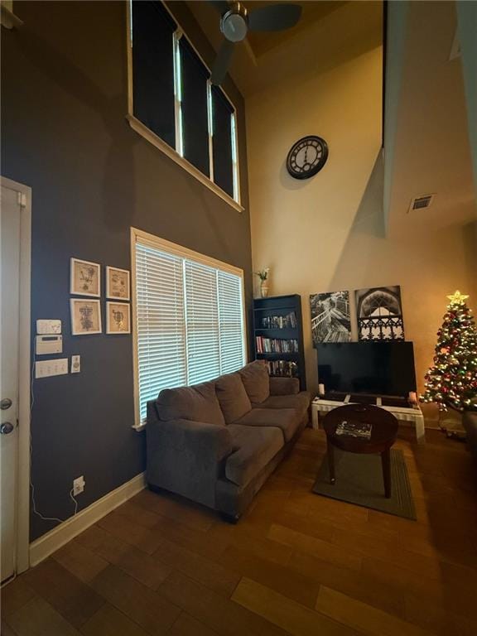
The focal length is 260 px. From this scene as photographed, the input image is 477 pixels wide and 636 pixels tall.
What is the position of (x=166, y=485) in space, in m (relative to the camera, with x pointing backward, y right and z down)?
(-2.24, -0.63, 1.47)

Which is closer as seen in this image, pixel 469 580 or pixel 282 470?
pixel 469 580

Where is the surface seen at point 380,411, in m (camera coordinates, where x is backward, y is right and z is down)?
(-2.64, 1.47, 0.97)

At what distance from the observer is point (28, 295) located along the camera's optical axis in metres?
1.71

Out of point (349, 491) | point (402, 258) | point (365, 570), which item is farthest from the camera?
point (402, 258)

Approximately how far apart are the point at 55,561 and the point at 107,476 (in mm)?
544

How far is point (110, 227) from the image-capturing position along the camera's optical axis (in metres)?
2.32

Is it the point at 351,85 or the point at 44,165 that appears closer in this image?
the point at 44,165

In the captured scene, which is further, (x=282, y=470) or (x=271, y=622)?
(x=282, y=470)

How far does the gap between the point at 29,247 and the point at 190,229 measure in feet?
6.12

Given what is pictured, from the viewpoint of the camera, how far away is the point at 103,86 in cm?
237

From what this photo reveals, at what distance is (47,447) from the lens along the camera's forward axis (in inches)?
70.1

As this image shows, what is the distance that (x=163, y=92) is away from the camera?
316cm

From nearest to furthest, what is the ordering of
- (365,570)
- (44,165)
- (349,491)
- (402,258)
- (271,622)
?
(271,622)
(365,570)
(44,165)
(349,491)
(402,258)

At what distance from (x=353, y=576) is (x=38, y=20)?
4.32 metres

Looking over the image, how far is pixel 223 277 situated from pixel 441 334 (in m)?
2.99

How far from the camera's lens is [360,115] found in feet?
13.1

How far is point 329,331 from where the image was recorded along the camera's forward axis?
411 centimetres

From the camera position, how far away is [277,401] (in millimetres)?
3391

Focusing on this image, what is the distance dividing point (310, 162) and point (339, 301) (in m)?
2.44

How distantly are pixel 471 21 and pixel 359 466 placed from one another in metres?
3.05

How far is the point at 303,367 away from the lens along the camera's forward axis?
414 centimetres

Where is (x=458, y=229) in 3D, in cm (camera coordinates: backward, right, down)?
(-338, 290, -116)
